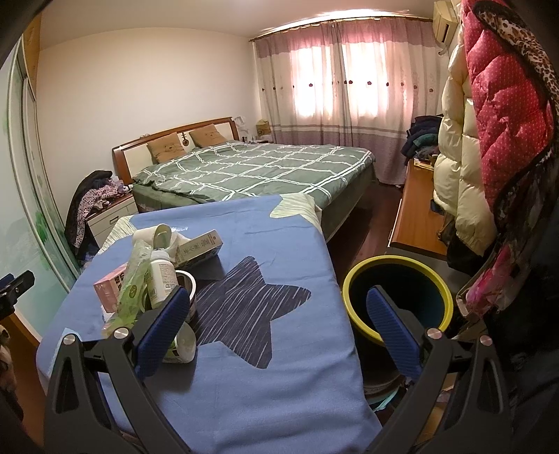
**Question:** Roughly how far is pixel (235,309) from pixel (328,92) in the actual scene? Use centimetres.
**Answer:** 327.9 cm.

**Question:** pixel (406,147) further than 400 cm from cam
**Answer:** No.

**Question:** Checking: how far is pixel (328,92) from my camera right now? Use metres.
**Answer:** 2.647 m.

